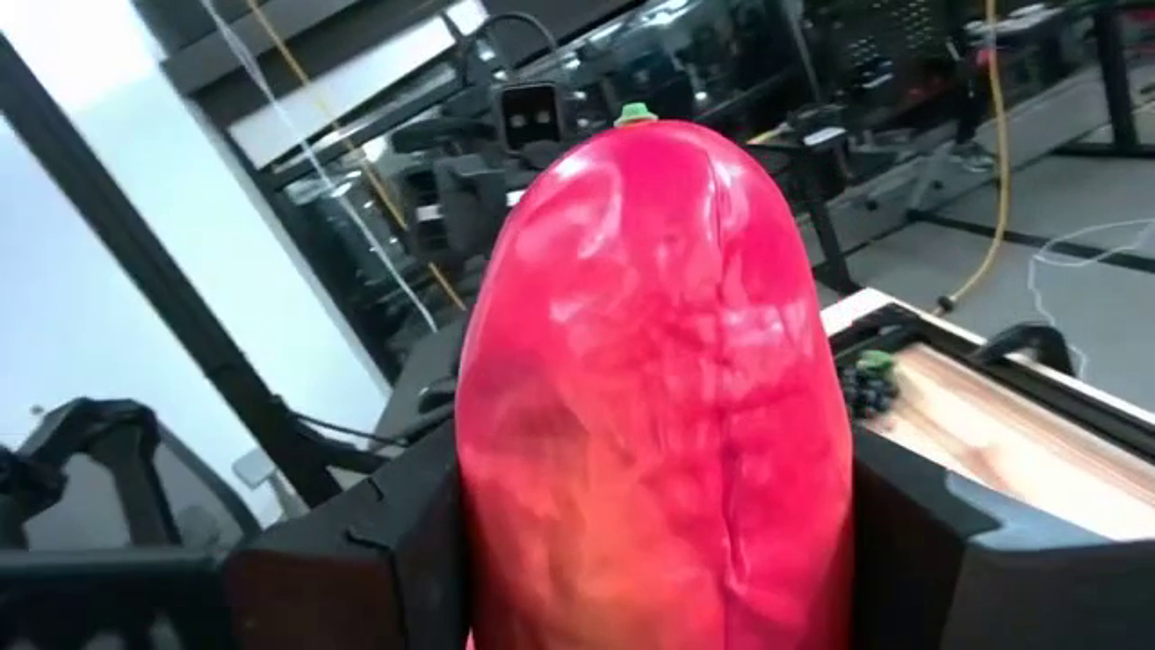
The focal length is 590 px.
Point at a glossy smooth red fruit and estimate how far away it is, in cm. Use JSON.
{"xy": [654, 390], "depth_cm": 7.1}
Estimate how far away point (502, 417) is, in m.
0.076
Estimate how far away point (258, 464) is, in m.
1.744
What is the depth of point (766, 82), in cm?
354.2
